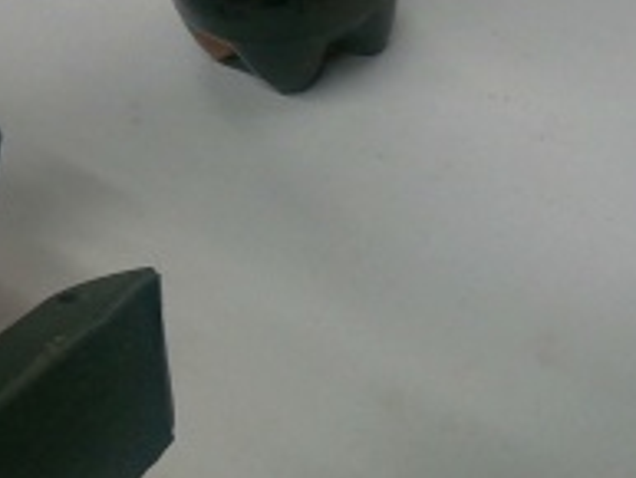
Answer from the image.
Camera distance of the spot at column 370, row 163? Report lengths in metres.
Approximately 0.186 metres.

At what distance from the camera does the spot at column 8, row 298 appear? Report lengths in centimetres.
That's 18.2 centimetres.

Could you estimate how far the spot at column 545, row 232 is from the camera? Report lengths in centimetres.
16.3 centimetres from the camera.

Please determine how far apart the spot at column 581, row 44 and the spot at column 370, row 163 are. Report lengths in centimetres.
Just about 7.3 centimetres.

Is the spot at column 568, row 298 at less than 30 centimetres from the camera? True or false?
true

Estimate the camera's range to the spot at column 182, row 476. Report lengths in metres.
Maybe 0.147 metres.

